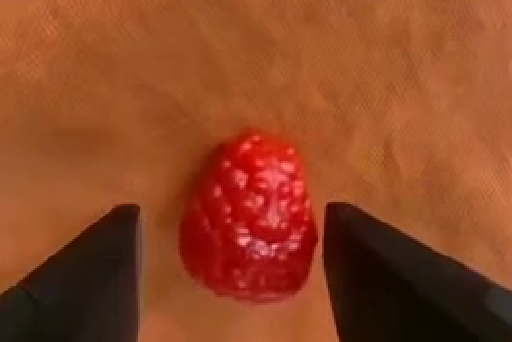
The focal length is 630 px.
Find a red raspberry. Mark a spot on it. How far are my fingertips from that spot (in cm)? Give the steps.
Where the fingertips would meet: at (242, 230), depth ≈ 10.9 cm
Red raspberry: at (251, 218), depth ≈ 9.8 cm
Forward = object depth − fingertip depth = 9.8 − 10.9 = -1.1 cm
Right of the fingertips ≈ 0.0 cm
Down from the fingertips ≈ -0.4 cm
Straight-line distance = √(forward² + right² + down²) = √((-1.1)² + 0.0² + (-0.4)²) = 1.2 cm
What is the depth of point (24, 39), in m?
0.101
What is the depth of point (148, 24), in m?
0.095
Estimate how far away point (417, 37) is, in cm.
9.5
